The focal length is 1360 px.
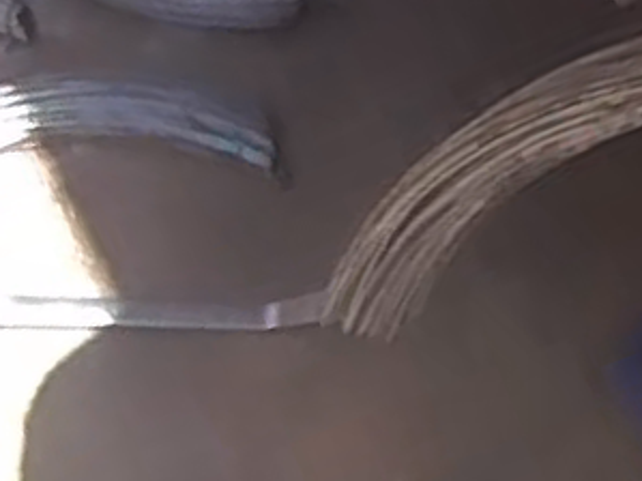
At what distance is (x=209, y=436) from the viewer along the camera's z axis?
0.681 metres

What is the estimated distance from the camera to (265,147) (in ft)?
2.478

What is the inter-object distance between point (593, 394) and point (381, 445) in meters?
0.109

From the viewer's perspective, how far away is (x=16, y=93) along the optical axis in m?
0.750

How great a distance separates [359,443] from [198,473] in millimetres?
81

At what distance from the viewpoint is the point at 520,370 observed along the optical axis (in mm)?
700

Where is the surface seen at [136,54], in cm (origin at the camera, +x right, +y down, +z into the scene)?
(-11.0, -11.0, 79.8)

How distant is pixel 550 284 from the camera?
0.713 meters

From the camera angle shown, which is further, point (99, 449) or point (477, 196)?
point (99, 449)

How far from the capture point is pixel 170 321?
709 millimetres

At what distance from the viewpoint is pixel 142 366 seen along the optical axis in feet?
2.277

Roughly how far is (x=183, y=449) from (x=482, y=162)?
28.9 centimetres

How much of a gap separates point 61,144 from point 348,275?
314mm

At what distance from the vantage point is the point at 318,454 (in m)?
0.682

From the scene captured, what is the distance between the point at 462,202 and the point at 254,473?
257mm

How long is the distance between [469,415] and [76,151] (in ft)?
0.854

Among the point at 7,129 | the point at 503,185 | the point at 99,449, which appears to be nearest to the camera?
the point at 503,185

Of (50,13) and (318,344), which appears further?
(50,13)

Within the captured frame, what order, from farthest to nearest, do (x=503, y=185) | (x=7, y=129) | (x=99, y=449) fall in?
(x=7, y=129) → (x=99, y=449) → (x=503, y=185)

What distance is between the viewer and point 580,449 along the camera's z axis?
68.5 centimetres

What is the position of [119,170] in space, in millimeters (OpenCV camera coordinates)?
(-114, -39, 758)

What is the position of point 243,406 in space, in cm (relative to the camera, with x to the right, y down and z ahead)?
(-3.9, 8.3, 68.9)
